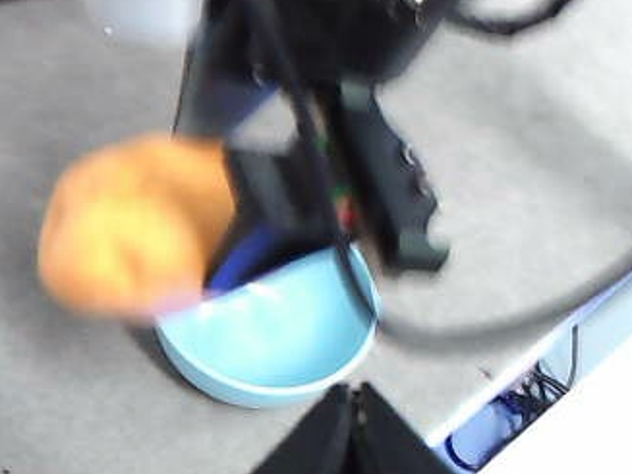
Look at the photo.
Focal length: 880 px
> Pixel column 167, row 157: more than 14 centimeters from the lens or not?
yes
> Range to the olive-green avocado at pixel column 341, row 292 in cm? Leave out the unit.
olive-green avocado not found
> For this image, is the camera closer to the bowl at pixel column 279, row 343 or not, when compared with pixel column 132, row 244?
no
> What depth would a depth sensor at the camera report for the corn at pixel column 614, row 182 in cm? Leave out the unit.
corn not found
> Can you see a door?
no
